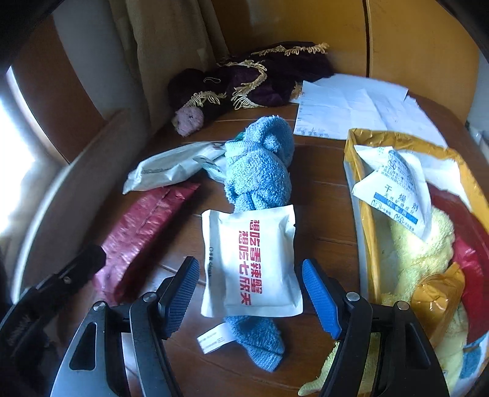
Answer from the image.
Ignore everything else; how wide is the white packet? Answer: 0.063 m.
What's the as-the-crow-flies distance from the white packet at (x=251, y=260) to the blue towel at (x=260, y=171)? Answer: 0.065 m.
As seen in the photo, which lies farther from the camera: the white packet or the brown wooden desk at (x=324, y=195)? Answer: The brown wooden desk.
